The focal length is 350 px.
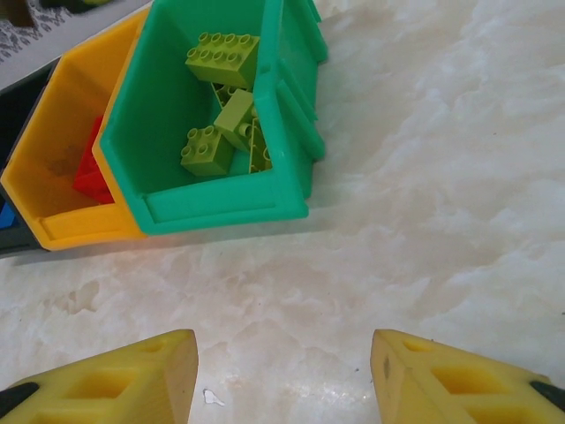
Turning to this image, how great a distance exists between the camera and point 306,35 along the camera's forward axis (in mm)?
240

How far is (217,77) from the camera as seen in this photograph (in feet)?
0.866

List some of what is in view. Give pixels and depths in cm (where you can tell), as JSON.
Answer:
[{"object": "bare table", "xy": [424, 177], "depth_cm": 19.2}, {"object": "red brick", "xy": [93, 169]}, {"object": "orange bin", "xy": [53, 177], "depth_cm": 29.6}]

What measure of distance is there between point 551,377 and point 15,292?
1.412 ft

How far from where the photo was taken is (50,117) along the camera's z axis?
0.302 metres

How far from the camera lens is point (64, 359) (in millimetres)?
271

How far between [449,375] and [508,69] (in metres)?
0.193

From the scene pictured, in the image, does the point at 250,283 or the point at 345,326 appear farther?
the point at 250,283

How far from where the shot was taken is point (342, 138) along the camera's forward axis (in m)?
0.230

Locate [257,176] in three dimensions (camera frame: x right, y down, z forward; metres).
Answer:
(-0.014, -0.021, 0.189)

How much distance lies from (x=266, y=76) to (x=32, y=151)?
0.231 meters

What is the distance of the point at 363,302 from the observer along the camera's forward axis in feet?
0.590

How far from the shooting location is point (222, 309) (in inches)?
8.63

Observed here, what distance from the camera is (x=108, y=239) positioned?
0.259 metres

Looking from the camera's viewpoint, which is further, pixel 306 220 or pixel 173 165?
pixel 173 165

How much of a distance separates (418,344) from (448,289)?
9.6 cm

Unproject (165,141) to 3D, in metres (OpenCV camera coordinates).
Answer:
(-0.084, -0.053, 0.250)

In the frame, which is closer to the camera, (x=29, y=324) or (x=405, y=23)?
(x=405, y=23)
